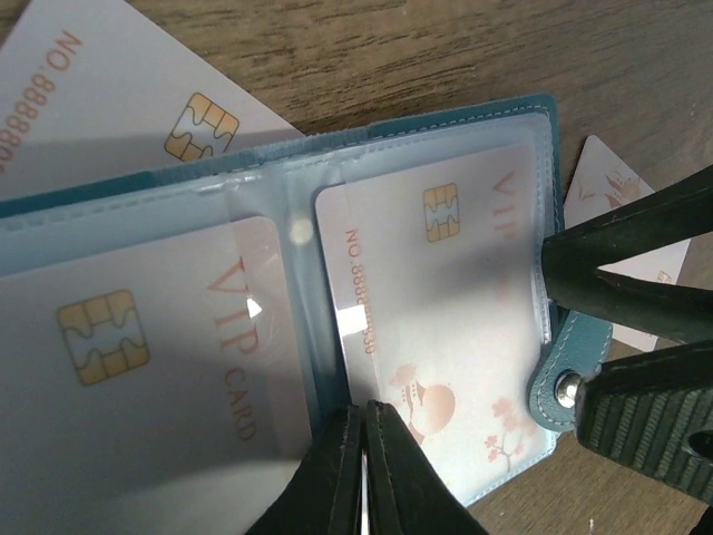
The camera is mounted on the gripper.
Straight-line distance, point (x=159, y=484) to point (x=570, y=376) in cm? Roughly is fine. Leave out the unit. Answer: 10
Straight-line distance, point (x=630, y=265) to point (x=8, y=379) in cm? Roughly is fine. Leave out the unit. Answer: 17
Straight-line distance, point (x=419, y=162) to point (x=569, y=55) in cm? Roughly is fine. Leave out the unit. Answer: 7
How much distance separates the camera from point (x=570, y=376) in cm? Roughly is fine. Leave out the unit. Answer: 12
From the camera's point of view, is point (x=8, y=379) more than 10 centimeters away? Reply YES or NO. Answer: NO.
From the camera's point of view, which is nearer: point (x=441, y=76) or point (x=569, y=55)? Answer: point (x=441, y=76)
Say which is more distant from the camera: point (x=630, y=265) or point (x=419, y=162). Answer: point (x=630, y=265)
